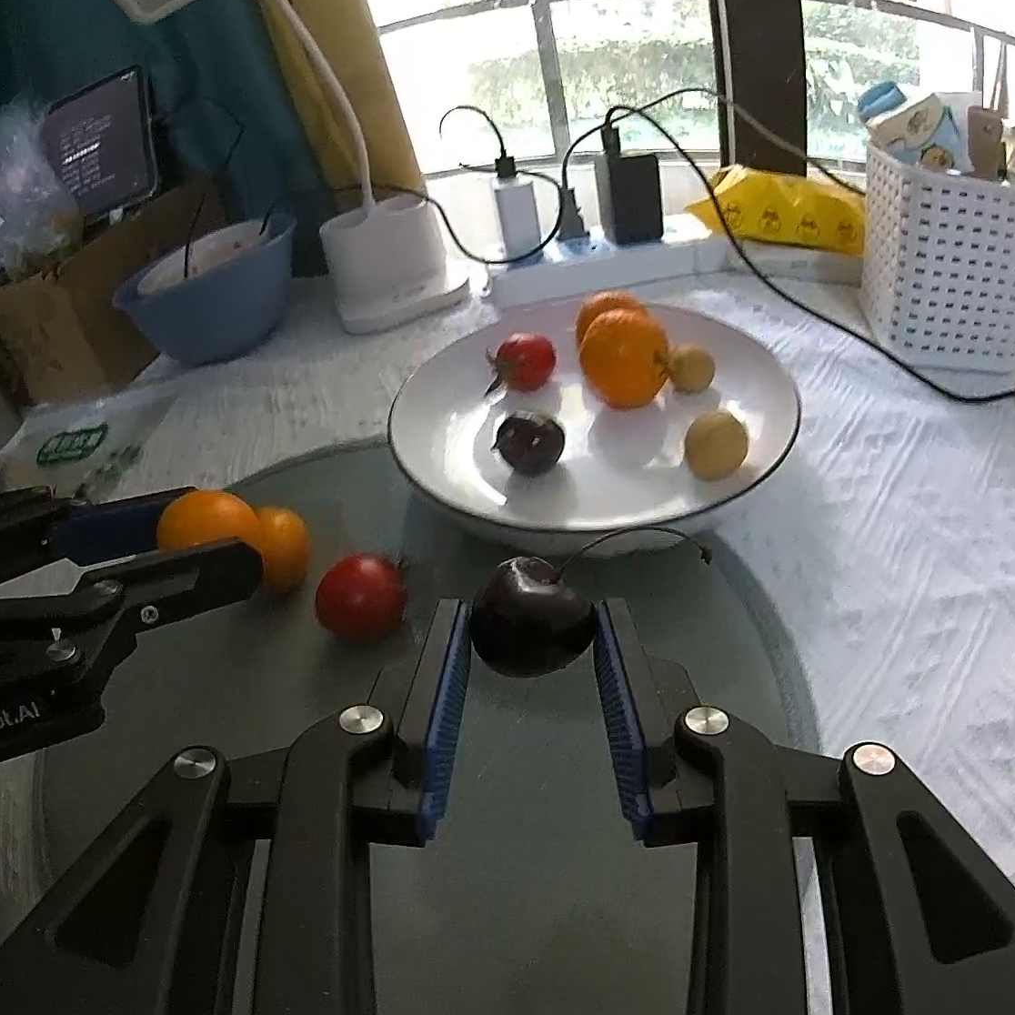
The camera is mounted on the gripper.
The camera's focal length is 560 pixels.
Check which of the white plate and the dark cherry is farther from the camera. The white plate.
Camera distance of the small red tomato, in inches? 11 inches.
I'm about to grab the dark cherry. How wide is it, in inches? 1 inch.
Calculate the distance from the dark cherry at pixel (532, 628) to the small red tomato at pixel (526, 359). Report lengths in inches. 7 inches.
